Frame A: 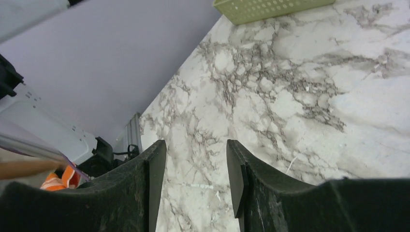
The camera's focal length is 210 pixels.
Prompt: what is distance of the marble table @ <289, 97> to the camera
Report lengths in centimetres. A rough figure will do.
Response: 34cm

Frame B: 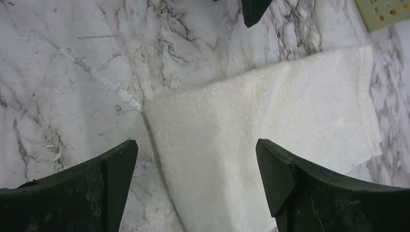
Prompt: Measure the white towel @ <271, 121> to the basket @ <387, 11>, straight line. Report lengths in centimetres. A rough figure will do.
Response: 28cm

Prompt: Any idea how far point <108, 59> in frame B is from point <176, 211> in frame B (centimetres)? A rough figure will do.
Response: 15cm

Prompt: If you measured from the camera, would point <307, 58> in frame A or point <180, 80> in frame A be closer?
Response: point <307, 58> in frame A

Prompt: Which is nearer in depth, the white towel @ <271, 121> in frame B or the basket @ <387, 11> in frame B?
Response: the white towel

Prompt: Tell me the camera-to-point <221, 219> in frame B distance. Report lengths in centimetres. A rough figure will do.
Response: 21cm

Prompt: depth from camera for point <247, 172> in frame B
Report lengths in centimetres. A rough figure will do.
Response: 22cm

